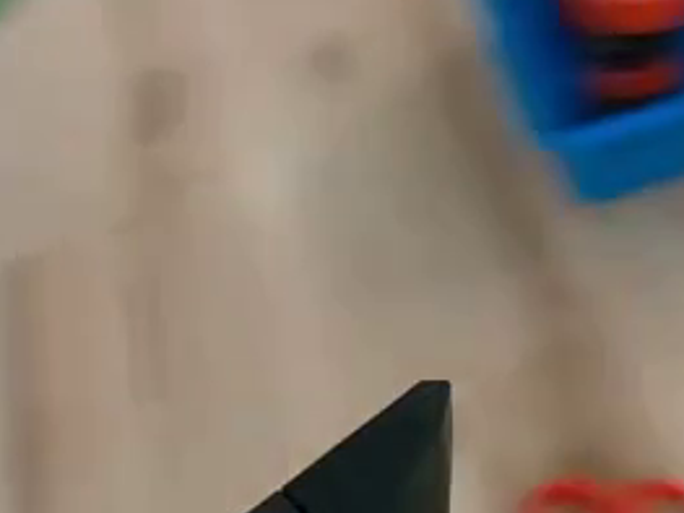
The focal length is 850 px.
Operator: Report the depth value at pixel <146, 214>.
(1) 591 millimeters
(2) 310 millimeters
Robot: 2
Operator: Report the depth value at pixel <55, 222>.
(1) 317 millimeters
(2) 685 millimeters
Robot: 1
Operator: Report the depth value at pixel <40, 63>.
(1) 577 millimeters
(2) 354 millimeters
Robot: 2
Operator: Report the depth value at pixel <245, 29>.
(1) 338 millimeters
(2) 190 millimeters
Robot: 1
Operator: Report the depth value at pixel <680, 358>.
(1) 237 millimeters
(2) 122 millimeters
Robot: 1
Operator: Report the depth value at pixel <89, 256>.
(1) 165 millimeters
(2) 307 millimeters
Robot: 2
